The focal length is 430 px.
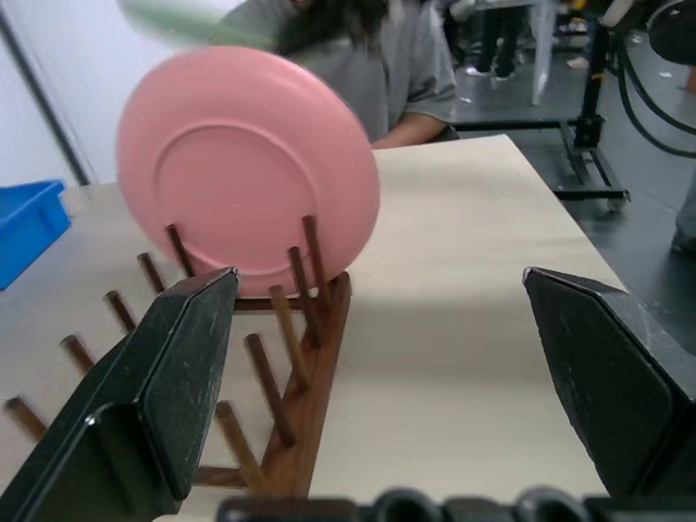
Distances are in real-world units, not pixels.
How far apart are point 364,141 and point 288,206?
6.8cm

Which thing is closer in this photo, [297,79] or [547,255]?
[297,79]

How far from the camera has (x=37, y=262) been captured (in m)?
0.500

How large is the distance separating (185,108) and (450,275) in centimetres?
24.1

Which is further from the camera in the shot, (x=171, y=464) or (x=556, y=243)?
(x=556, y=243)

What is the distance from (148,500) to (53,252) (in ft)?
1.832

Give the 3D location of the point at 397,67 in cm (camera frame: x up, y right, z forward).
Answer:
(40.7, 10.2, 88.1)

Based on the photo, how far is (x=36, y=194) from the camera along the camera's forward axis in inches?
22.13

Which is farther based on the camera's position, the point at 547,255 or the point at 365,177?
the point at 547,255

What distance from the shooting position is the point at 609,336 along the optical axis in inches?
2.84

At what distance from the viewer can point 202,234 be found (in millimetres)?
324

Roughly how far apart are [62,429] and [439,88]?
0.997 meters

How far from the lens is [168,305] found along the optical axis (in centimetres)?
7.6

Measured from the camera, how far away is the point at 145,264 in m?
0.382

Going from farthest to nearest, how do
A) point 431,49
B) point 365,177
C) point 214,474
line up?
point 431,49 → point 365,177 → point 214,474

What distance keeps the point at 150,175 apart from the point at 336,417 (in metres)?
0.208

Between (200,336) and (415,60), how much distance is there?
3.102ft

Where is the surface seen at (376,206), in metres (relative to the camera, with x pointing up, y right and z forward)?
(0.042, 0.021, 0.310)

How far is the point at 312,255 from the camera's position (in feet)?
1.017

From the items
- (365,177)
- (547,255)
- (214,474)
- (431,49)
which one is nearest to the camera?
(214,474)

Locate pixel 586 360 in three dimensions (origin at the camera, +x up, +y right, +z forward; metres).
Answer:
(-0.018, 0.044, 0.078)

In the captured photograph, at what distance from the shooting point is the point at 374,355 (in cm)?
30.7

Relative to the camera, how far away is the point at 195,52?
26.1cm
